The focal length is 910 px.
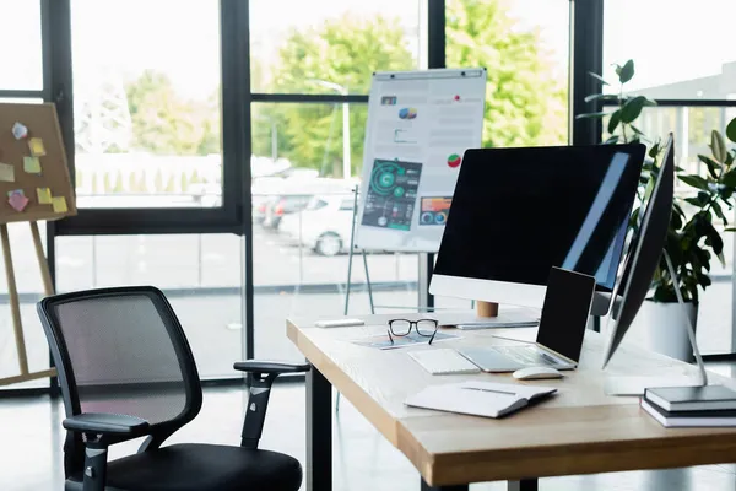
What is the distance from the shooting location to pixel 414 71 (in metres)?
4.83

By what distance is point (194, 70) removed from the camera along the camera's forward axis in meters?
5.21

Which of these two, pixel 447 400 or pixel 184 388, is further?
pixel 184 388

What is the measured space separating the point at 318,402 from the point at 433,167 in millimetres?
2335

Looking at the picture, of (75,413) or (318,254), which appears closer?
(75,413)

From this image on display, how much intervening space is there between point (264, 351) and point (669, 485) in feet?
8.46

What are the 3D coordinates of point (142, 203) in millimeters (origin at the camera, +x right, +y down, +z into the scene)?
(-1272, -239, 5164)

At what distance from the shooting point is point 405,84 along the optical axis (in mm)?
4836

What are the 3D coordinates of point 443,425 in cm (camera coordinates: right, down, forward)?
(13, 32, 162)

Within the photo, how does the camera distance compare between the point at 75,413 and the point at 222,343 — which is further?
the point at 222,343

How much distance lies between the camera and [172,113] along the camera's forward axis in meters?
5.20

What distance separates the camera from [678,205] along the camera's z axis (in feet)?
18.2

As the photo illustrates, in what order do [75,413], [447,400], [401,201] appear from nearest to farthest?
[447,400]
[75,413]
[401,201]

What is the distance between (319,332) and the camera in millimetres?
2625

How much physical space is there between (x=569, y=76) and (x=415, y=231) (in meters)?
1.68

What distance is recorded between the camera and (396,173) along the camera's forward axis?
189 inches

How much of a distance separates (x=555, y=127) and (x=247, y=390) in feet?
8.09

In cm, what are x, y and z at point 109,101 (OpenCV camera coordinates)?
(-144, -81, 511)

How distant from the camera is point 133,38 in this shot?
16.9 feet

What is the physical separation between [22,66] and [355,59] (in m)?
1.86

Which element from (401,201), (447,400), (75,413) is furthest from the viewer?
(401,201)

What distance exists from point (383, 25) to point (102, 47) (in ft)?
5.31

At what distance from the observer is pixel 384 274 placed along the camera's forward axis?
552 cm
